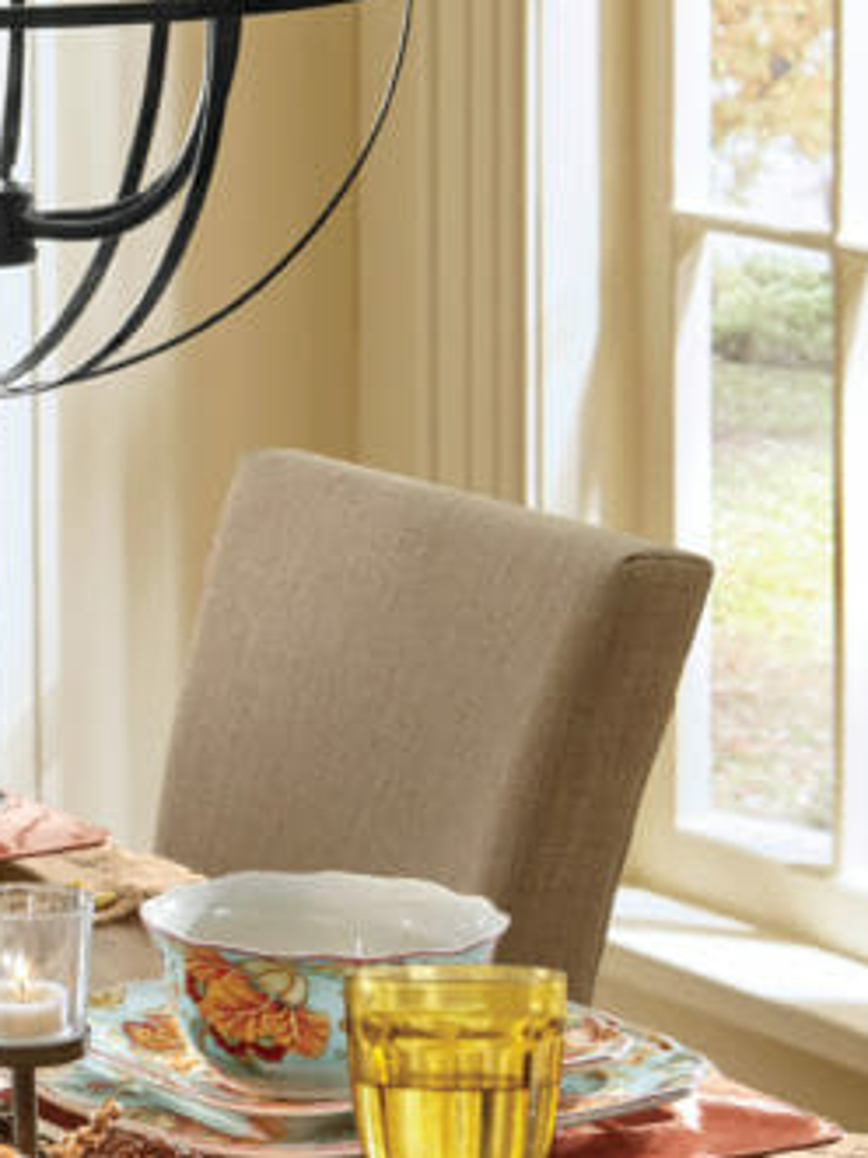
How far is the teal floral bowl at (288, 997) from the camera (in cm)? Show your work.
Opposite edges: (143, 923), (506, 923)
Actual size ≈ 16.4 cm
Size in pixels = 506 - 143 = 363 px
Focal length ≈ 8470 px
Distance = focal length · actual size / size in pixels = 8470 · 16.4 / 363 = 382.7 cm
